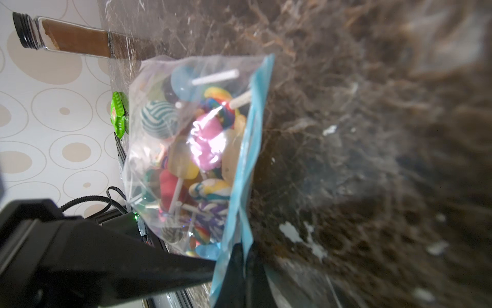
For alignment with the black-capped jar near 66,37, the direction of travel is left.
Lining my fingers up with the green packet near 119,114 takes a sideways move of 0.236 metres to the left.
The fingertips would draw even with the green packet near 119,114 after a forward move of 0.251 metres.
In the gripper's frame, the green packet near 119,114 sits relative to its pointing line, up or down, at 0.004 metres up.
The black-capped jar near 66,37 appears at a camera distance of 0.268 metres.
